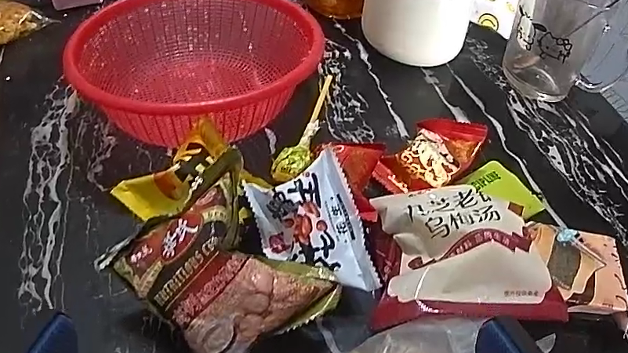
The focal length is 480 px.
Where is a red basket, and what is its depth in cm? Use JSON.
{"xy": [171, 56], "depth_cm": 39.3}
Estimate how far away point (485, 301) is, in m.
0.199
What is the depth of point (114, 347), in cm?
21.9
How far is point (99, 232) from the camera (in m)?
0.268
